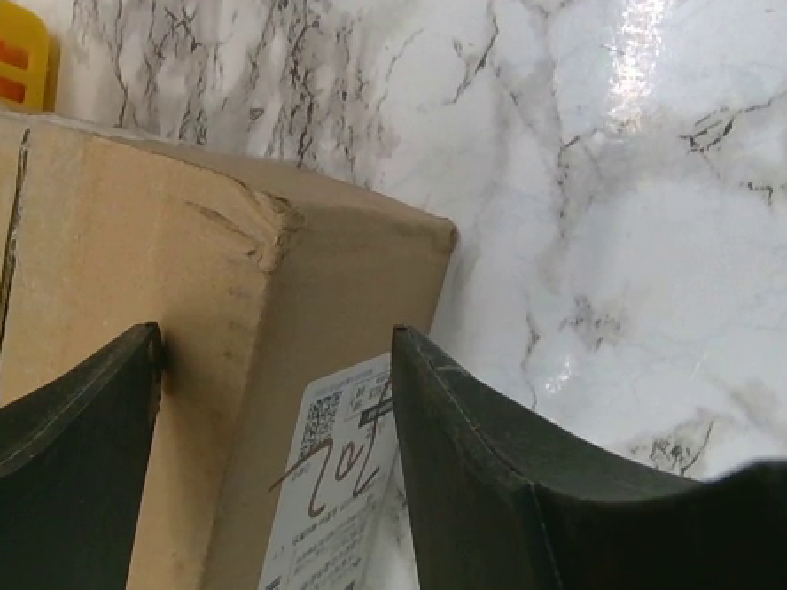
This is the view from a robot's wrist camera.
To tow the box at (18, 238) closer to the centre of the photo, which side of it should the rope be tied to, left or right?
right
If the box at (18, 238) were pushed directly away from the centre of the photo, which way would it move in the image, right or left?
left
